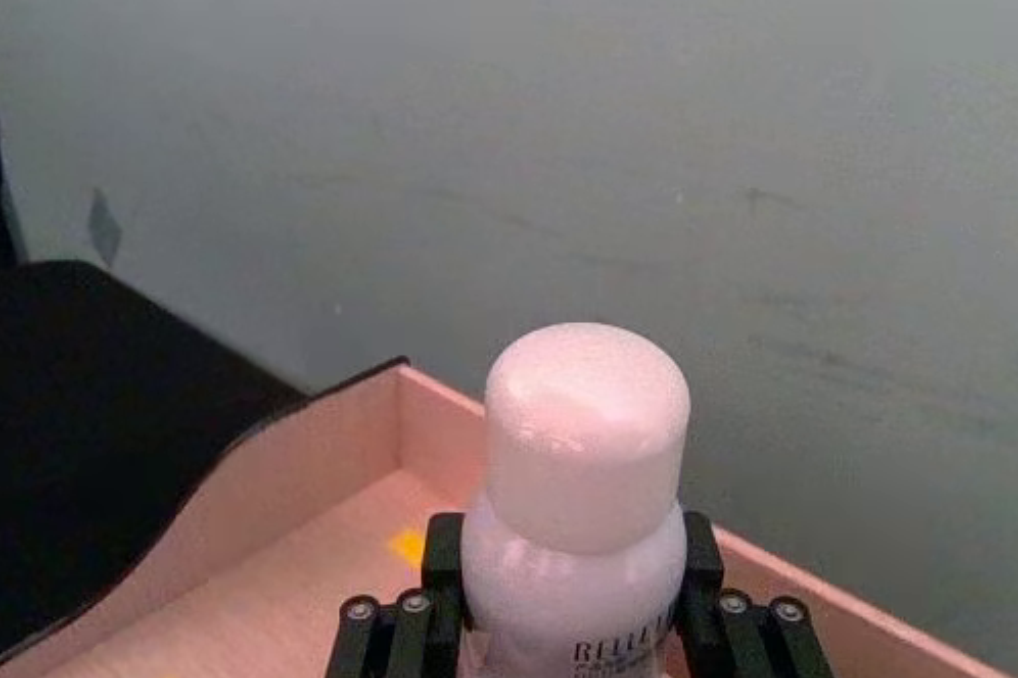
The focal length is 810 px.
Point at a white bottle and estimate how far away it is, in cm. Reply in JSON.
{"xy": [573, 529], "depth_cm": 12.5}
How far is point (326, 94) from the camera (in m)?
0.471
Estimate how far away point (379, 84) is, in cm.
43.8
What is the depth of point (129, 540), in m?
0.440
